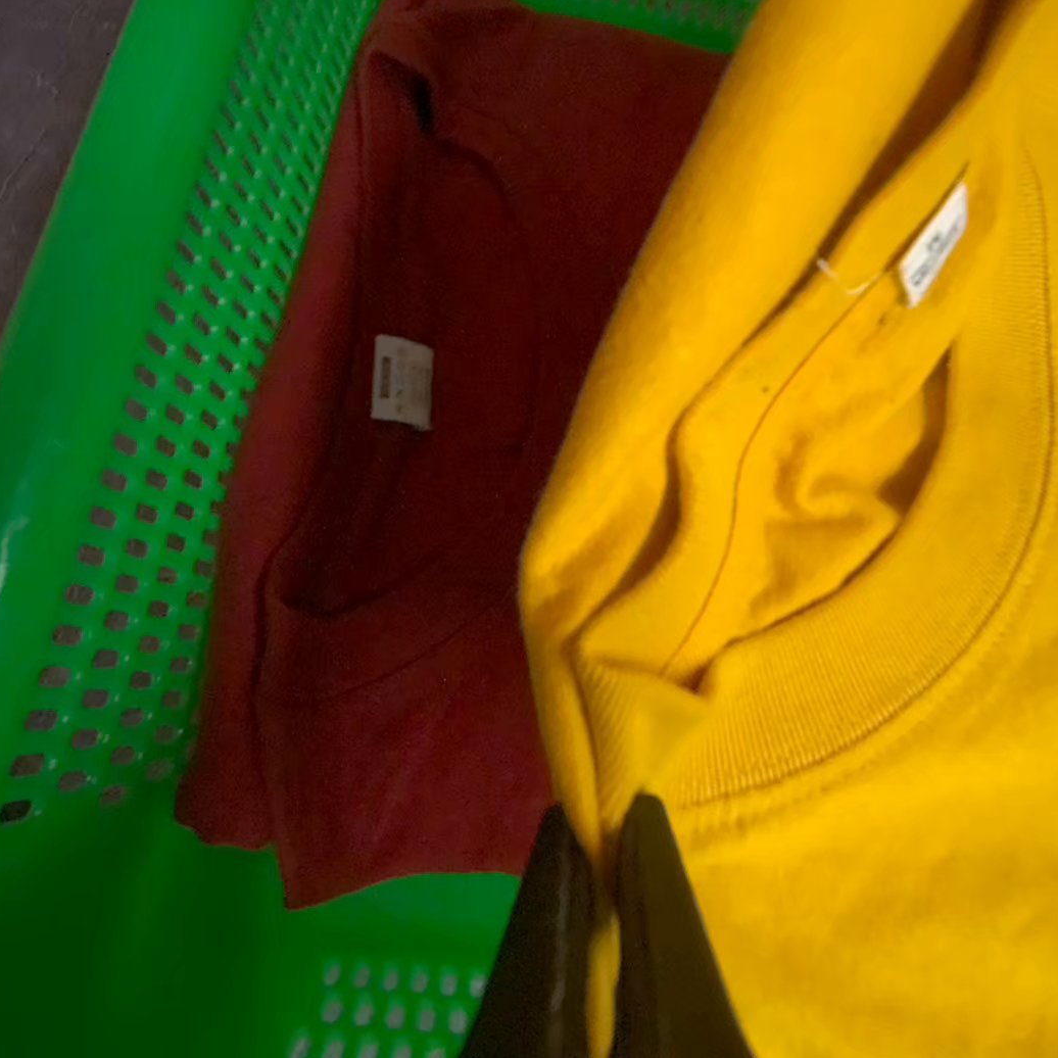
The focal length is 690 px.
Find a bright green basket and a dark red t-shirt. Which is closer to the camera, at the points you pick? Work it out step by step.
Bright green basket: pixel (13, 914), depth ≈ 12.5 cm
Dark red t-shirt: pixel (518, 123), depth ≈ 24.5 cm
Compare the depths: 12.5 < 24.5
Closer: bright green basket
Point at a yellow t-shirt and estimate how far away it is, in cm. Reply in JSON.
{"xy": [988, 590], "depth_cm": 12.1}
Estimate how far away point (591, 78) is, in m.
0.26
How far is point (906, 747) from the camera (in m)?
0.11
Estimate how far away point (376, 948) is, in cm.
17.7
